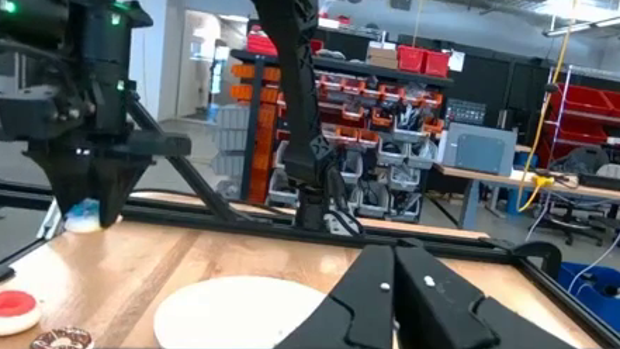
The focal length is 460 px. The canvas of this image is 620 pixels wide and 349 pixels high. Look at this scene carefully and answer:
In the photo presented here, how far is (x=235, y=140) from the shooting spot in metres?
2.607

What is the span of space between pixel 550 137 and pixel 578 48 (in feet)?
6.765

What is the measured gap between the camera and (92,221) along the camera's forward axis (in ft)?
1.464

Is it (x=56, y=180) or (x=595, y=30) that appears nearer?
(x=56, y=180)

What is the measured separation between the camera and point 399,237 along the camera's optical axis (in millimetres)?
813

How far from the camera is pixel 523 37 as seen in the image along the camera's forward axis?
477.5cm

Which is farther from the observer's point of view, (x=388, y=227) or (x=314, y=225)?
(x=388, y=227)

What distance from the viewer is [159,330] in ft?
1.421

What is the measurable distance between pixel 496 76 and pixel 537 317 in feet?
12.942

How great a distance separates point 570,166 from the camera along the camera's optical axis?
8.774ft

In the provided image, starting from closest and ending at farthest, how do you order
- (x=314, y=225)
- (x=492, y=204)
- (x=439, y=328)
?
(x=439, y=328) → (x=314, y=225) → (x=492, y=204)

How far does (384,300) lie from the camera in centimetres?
7.1

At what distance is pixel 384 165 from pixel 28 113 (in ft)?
6.585

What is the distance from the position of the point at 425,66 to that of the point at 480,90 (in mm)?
1939

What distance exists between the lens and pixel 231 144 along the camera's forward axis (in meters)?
2.611

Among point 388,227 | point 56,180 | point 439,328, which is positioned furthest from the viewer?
point 388,227

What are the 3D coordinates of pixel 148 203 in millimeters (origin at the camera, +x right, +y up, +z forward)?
(-279, -50, 815)

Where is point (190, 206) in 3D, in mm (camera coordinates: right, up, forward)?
(-208, -56, 820)

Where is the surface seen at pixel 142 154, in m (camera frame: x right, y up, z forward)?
(-0.146, 0.018, 0.414)

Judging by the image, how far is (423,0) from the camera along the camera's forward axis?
485.9cm

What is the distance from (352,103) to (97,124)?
2.042 metres

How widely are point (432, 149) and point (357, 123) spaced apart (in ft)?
1.357

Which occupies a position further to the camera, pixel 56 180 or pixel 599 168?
pixel 599 168
